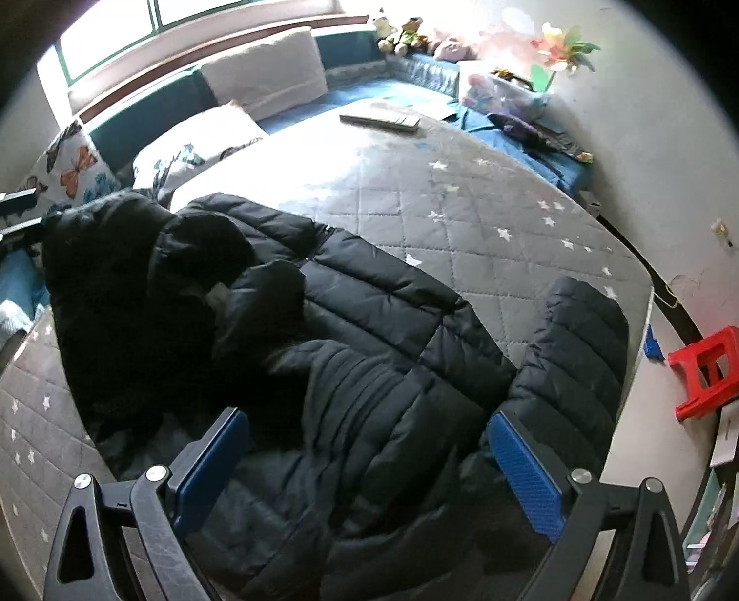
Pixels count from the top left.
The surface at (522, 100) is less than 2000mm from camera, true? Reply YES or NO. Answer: YES
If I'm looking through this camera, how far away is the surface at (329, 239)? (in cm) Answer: 33.9
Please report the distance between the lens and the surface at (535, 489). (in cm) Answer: 6.7
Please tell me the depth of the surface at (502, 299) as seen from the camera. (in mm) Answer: 316
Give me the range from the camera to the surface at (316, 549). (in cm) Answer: 11.8
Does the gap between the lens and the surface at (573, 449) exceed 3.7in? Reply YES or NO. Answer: YES
